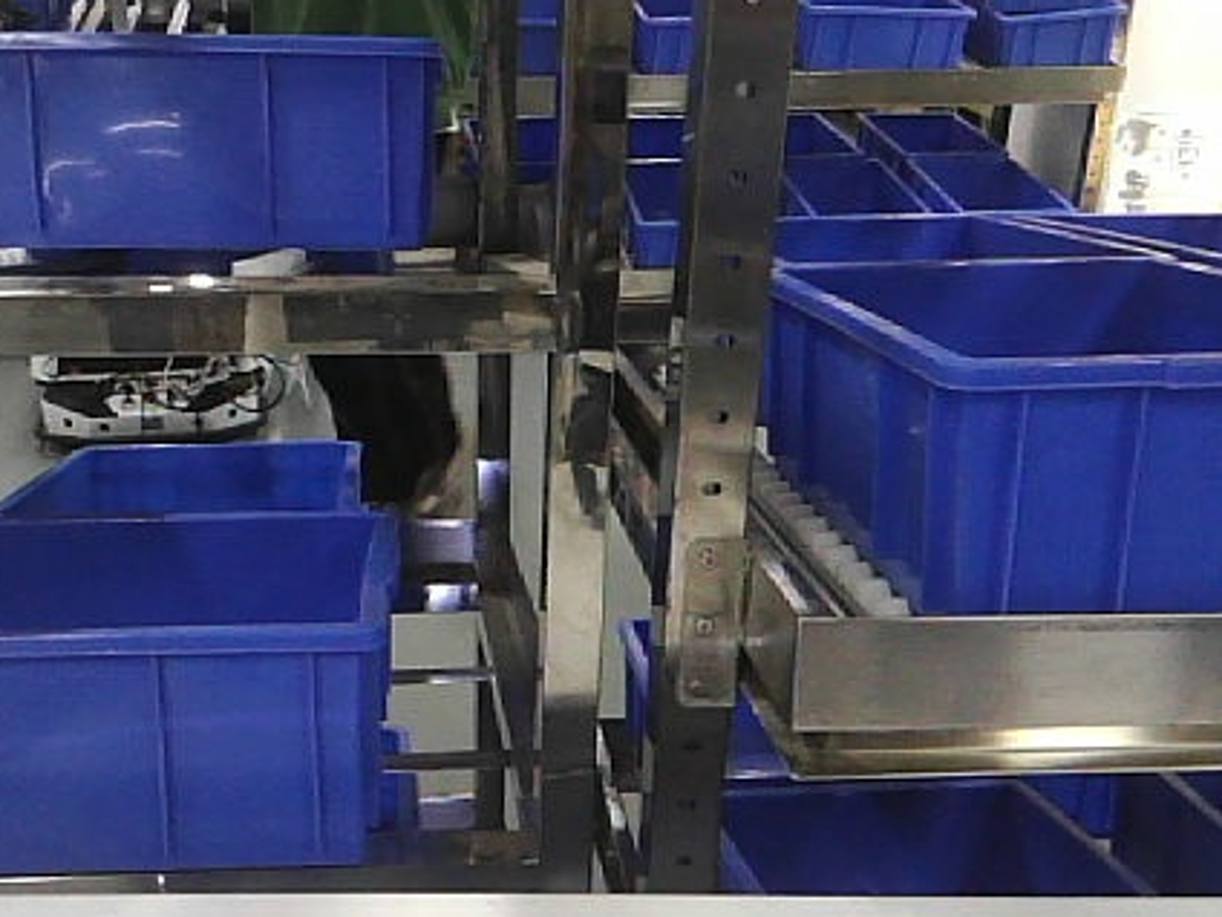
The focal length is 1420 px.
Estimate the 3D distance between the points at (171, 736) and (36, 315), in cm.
28.3
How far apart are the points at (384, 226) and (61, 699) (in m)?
0.516
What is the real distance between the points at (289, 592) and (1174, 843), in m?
0.940
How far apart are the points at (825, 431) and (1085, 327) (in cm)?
32.2
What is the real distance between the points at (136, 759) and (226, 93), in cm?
57.2
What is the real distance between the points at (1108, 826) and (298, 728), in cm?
111.3
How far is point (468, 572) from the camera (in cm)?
169.9
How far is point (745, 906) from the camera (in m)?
0.850
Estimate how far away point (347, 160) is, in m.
1.198
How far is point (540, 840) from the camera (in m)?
1.028
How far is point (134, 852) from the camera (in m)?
0.950
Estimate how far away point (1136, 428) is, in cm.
80.0
